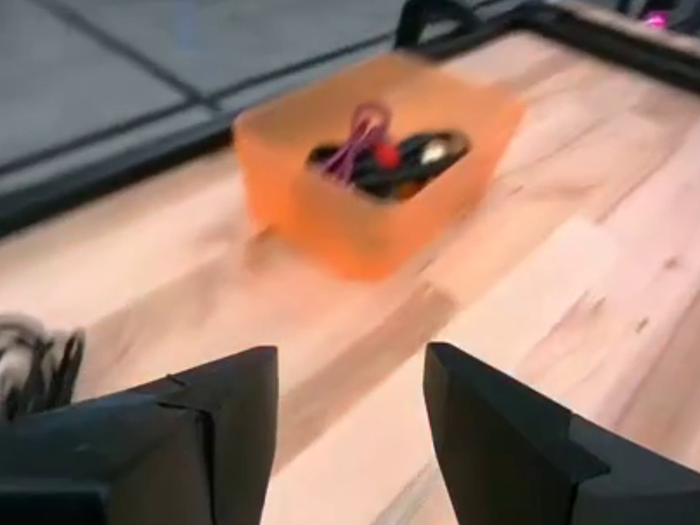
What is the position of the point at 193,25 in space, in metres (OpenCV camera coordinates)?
(-0.839, -1.264, 2.936)

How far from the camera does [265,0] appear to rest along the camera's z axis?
3.35m

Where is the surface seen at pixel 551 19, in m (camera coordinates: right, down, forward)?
(0.254, -0.309, 0.743)

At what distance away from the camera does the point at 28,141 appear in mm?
1935

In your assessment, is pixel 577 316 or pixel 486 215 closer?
pixel 577 316

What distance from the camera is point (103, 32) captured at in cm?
273.1

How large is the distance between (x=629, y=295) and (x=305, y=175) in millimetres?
226

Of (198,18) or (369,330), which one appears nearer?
(369,330)

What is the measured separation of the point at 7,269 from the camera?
0.32 meters

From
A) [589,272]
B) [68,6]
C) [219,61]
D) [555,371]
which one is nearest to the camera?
[555,371]

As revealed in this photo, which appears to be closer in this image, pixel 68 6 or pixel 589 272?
pixel 589 272

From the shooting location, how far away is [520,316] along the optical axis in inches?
13.90

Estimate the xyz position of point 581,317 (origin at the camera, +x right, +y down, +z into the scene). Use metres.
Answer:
(0.141, 0.034, 0.359)

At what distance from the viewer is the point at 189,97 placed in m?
2.34

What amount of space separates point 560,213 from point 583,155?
0.340 ft

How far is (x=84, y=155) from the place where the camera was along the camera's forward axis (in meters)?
1.93

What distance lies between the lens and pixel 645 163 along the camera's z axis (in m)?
0.52

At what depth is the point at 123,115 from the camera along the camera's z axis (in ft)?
7.10

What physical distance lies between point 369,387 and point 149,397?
9.21 inches

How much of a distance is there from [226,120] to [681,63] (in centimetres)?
55.1

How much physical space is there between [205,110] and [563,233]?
2096mm

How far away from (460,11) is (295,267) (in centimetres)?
46.0

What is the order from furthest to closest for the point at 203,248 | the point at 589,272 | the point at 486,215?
the point at 486,215 > the point at 589,272 > the point at 203,248
